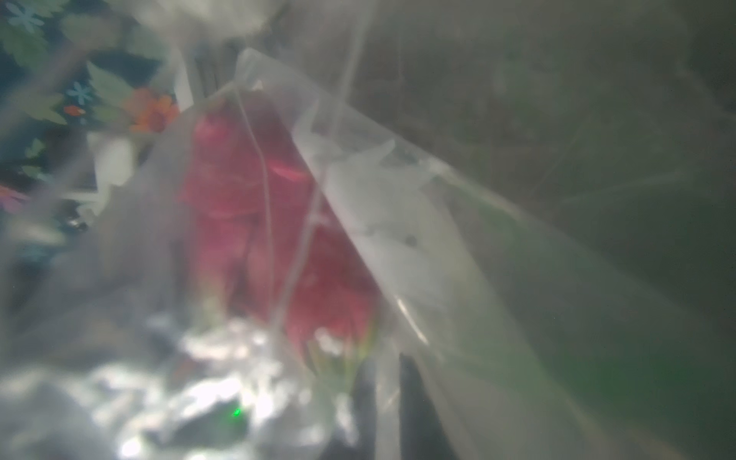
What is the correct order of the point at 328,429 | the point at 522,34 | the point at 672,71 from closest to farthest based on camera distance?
the point at 672,71 < the point at 522,34 < the point at 328,429

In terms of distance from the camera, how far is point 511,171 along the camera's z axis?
0.101 metres

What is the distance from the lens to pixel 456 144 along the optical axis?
116 millimetres

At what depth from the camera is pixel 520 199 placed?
9.9cm

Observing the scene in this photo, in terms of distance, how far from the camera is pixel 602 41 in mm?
79

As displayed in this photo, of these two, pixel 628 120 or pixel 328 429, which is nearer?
pixel 628 120

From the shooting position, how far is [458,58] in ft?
0.367

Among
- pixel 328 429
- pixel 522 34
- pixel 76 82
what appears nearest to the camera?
pixel 522 34

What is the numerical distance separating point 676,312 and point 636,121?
0.053 meters

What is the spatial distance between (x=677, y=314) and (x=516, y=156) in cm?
6.4

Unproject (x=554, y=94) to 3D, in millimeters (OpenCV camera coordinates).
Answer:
(61, -42, 89)

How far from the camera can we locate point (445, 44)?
0.116 metres

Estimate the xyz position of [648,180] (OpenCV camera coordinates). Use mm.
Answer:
(79, -12, 74)

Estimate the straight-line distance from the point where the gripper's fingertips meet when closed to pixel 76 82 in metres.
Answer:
0.638

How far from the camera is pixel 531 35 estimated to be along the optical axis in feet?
0.303

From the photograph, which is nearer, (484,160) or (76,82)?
(484,160)

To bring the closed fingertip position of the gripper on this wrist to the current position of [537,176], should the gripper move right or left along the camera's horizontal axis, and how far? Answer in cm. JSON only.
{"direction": "right", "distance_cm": 5.8}

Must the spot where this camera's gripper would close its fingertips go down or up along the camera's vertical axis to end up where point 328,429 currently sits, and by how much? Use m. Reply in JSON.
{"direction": "down", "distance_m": 0.050}

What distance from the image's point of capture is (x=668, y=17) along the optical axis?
69mm

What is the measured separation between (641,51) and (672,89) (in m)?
0.013

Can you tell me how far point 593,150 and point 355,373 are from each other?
12.8cm

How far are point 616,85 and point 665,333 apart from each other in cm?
7.0

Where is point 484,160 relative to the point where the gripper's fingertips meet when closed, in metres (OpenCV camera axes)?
(0.044, -0.076, 0.013)

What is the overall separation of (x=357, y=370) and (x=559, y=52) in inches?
5.73

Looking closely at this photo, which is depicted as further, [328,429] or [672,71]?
[328,429]

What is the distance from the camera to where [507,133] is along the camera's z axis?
10.1 centimetres

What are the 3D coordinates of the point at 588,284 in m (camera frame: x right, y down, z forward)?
(0.071, 0.019, 0.087)
